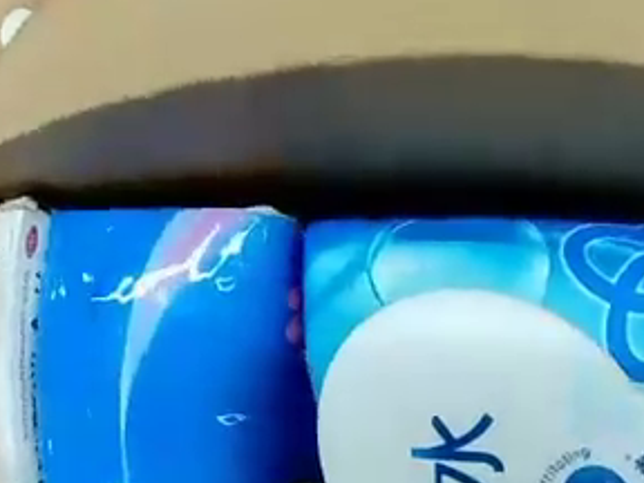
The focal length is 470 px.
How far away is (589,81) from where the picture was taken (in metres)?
0.06

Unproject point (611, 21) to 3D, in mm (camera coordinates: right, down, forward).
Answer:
(39, -34, 54)

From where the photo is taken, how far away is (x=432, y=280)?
0.265ft

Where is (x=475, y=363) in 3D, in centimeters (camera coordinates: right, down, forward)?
(2.5, 2.0, 7.3)

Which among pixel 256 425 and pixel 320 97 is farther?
pixel 256 425

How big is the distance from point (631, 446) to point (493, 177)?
0.184 ft

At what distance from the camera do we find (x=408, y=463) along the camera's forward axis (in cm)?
7.6

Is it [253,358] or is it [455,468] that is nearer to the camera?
[455,468]

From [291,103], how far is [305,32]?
0.042 feet

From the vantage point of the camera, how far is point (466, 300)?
3.00 inches

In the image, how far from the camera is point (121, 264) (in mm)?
113

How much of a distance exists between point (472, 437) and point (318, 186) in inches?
2.44

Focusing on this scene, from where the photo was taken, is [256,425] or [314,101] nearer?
[314,101]

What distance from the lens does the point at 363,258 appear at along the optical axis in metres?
0.09

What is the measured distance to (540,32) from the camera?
0.06 meters

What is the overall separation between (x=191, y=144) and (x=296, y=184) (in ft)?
0.09

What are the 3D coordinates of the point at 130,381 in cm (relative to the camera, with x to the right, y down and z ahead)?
(-4.9, 3.1, 10.5)

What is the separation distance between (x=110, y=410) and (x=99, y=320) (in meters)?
0.02

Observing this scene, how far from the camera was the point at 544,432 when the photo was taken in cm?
6.6

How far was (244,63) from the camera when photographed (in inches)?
2.94

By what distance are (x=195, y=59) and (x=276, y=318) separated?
0.05 m
